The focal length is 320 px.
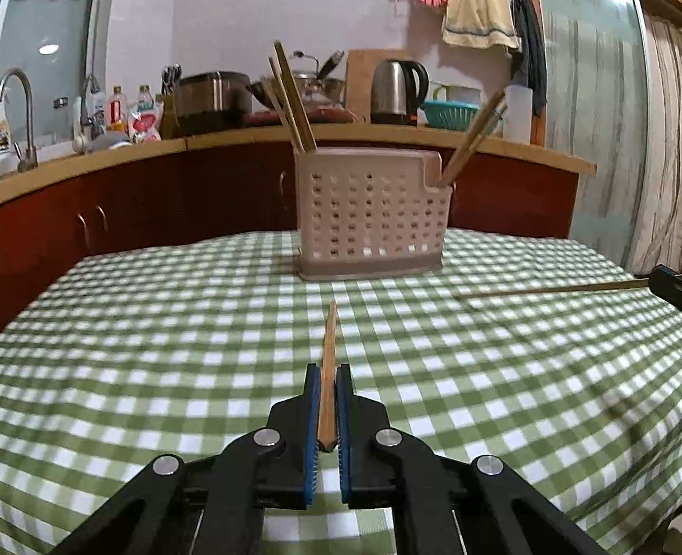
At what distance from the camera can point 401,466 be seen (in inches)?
2.49

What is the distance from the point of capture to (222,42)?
1.180m

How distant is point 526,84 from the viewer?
0.910 metres

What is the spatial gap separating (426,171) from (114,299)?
425mm

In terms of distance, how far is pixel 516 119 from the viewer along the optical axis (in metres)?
0.887

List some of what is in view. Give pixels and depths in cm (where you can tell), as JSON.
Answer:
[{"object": "green checked tablecloth", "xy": [118, 354], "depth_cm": 23.3}, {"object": "perforated pink utensil basket", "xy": [373, 218], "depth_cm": 35.3}, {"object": "wooden chopstick", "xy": [329, 354]}]

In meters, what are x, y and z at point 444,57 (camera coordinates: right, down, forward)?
(0.419, -0.887, 1.034)

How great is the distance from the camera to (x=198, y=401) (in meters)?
0.196

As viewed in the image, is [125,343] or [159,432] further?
[125,343]

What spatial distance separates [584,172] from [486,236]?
38.6cm

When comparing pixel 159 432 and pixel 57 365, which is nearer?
pixel 159 432

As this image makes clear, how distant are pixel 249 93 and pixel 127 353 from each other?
109.3 centimetres

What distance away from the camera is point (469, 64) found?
1.018 metres

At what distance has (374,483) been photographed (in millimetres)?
62

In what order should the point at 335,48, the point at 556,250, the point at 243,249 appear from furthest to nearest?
the point at 335,48
the point at 556,250
the point at 243,249

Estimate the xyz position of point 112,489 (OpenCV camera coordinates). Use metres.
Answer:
(-0.129, 0.118, 0.118)

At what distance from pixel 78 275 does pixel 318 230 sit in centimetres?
39.5

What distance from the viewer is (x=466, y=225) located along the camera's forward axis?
0.763m
